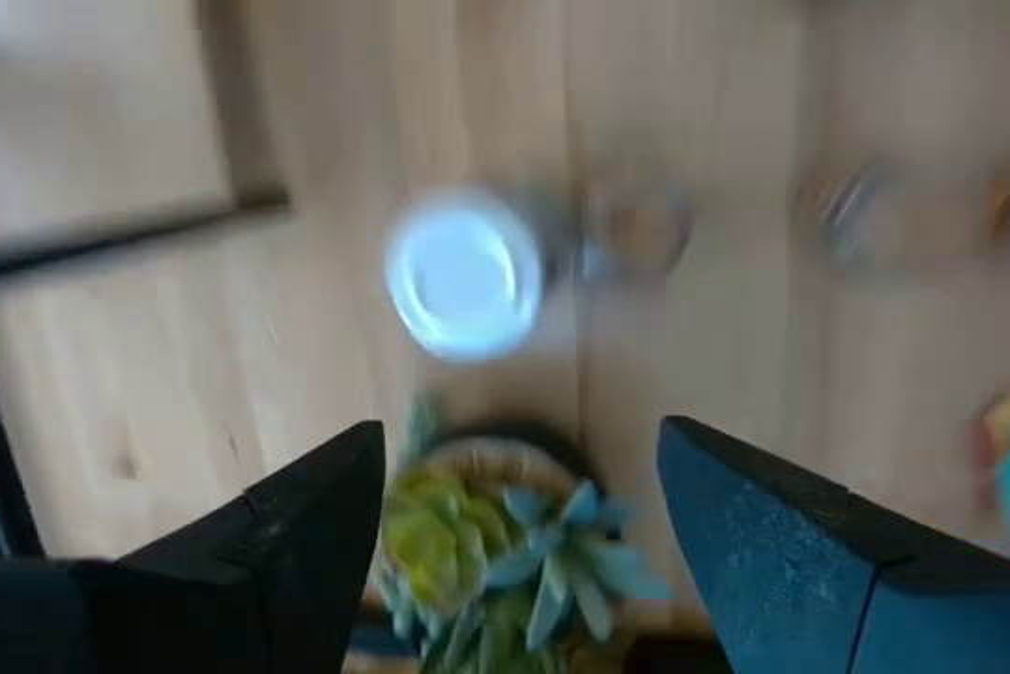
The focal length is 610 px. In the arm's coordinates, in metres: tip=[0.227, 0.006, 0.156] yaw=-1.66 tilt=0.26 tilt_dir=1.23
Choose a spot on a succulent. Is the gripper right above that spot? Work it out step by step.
Succulent: pixel (502, 543)
Spot straight below the gripper: (582, 281)
Gap right in the picture ≈ -0.019 m
Gap up in the picture ≈ -0.084 m
Picture right, in the arm's axes = (cos(yaw), sin(yaw)) = (cos(-1.66), sin(-1.66)) = (-0.089, -0.996)
Picture up, in the arm's axes = (-sin(yaw), cos(yaw)) = (0.996, -0.089)
Move = gap right · picture right + gap up · picture up = -0.019 · (-0.089, -0.996) + (-0.084) · (0.996, -0.089) = (-0.082, 0.026) m
Target = tip + move = (0.227, 0.006) + (-0.082, 0.026) = (0.145, 0.032) m
Distance to move = √((-0.082)² + 0.026²) = 0.086 m
Lined up (within 0.02 m)? 0.086 ≥ 0.02, so no
